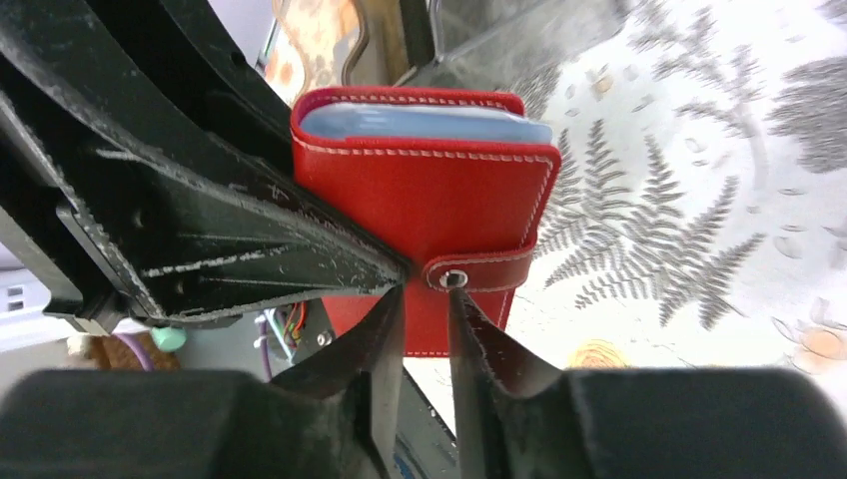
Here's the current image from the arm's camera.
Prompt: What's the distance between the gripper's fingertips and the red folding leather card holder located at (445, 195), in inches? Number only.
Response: 1.6

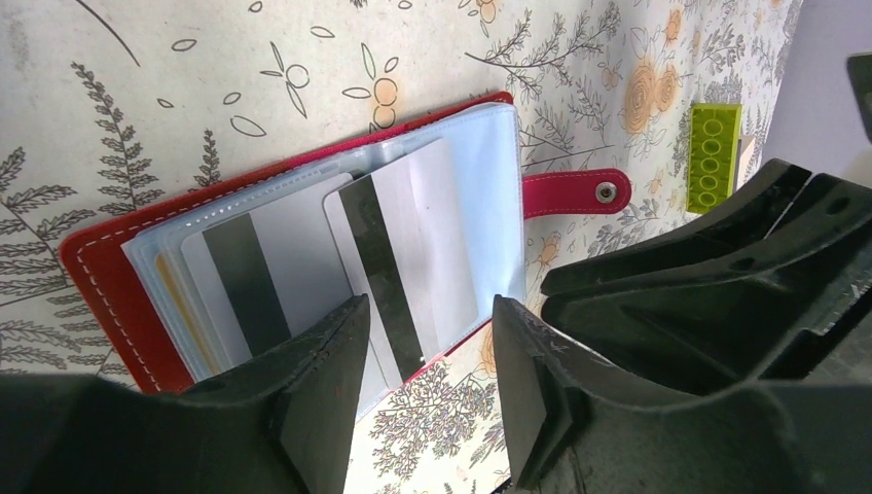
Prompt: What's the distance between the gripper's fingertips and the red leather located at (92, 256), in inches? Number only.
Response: 3.7

